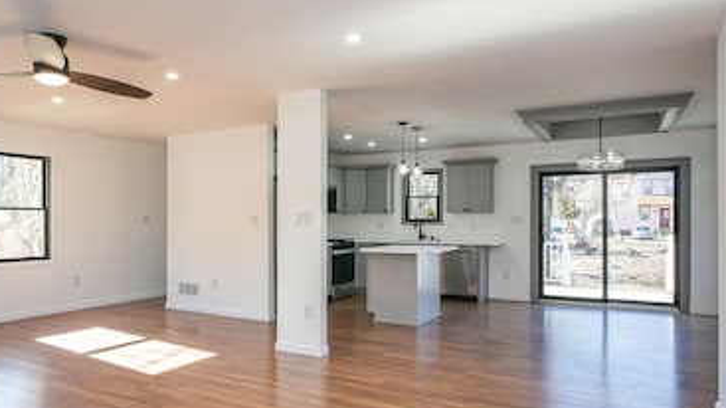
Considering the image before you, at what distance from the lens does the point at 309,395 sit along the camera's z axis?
3929 mm

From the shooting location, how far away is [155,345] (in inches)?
208

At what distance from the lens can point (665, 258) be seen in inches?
329

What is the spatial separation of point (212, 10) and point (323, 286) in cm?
285

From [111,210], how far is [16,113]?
2229mm

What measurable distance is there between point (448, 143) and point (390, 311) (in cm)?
338

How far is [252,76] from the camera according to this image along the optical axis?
4.64 meters

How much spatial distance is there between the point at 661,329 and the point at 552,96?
10.4 ft

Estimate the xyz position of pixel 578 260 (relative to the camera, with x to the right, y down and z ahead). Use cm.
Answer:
(324, 89, 876)

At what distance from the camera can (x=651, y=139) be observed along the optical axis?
833 centimetres

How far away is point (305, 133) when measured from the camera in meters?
5.27

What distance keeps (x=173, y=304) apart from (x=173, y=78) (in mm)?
4119

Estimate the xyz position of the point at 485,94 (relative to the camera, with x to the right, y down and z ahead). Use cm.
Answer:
(118, -110, 564)

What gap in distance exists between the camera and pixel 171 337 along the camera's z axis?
223 inches

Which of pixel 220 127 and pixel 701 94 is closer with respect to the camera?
pixel 701 94

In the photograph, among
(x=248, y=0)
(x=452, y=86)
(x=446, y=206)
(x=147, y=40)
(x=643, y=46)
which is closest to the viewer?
(x=248, y=0)

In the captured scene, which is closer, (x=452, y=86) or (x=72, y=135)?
(x=452, y=86)

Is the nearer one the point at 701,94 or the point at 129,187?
the point at 701,94

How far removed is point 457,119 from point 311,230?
2755 mm

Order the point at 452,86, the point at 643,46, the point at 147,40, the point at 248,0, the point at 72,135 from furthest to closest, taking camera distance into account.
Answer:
the point at 72,135
the point at 452,86
the point at 643,46
the point at 147,40
the point at 248,0

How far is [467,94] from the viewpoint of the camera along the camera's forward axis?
5614 mm

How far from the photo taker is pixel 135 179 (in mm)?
8165

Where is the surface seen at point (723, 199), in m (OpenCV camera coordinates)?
(2.18, -0.02, 3.65)
